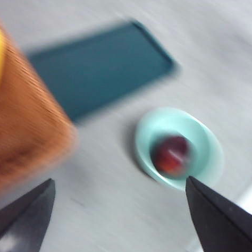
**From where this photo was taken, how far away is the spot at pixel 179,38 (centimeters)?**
About 55 cm

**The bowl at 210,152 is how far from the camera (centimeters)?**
About 37 cm

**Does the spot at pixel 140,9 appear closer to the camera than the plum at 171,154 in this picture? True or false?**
False

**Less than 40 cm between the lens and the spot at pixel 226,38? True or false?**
False

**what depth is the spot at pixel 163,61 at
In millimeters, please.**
About 499 mm

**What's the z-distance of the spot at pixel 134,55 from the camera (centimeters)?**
About 49 cm

